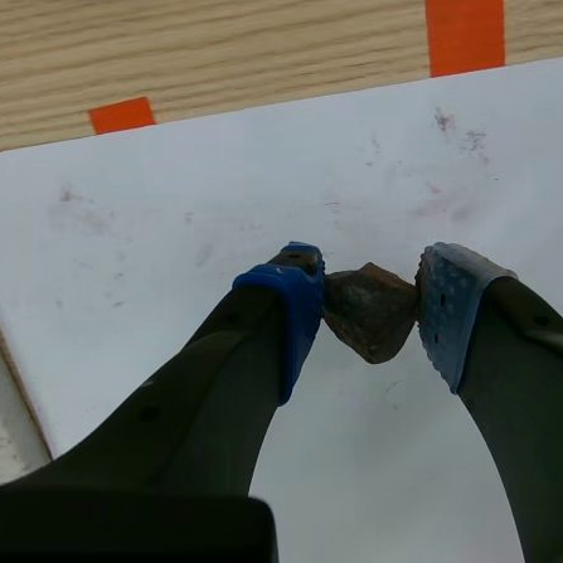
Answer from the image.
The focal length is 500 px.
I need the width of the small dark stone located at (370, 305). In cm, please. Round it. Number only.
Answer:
3
